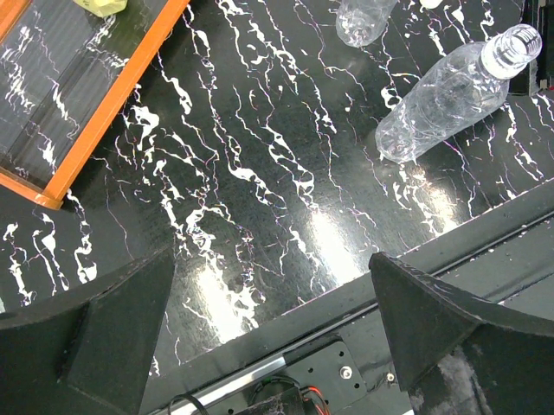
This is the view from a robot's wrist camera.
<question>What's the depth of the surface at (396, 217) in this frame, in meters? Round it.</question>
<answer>Approx. 0.42 meters</answer>
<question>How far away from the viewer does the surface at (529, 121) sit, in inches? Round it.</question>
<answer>Approx. 18 inches</answer>
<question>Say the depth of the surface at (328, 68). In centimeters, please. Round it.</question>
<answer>Approx. 44 centimeters</answer>
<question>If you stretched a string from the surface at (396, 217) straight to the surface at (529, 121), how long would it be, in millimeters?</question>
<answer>Approx. 229 millimeters</answer>
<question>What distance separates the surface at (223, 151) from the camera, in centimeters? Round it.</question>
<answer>Approx. 42 centimeters</answer>
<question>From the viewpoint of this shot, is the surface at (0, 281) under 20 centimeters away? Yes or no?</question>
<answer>No</answer>
